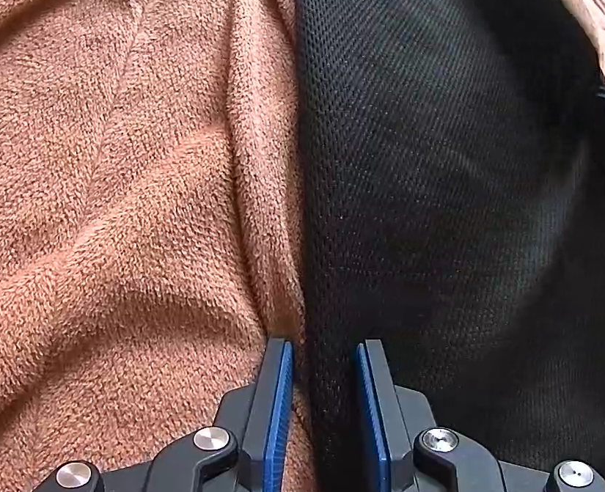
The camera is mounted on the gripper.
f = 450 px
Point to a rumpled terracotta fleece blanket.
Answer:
column 6, row 138
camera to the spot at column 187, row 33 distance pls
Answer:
Approximately 13.0 cm
